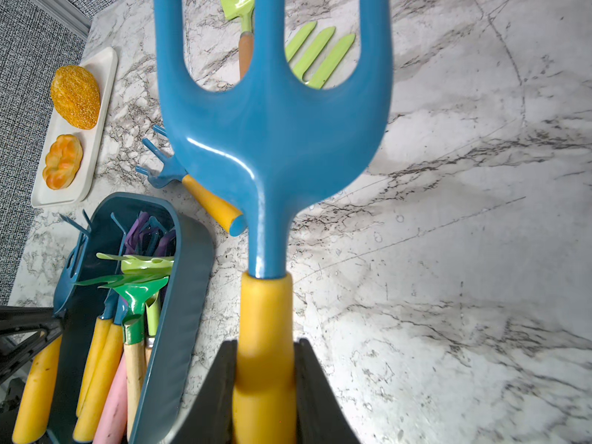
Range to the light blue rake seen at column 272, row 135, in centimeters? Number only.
7.1
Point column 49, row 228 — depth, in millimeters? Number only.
440
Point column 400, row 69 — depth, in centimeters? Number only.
24.3
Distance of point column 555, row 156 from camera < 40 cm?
Yes.
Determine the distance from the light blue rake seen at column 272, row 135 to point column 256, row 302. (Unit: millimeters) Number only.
45
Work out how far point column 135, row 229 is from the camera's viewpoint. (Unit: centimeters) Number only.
24.1
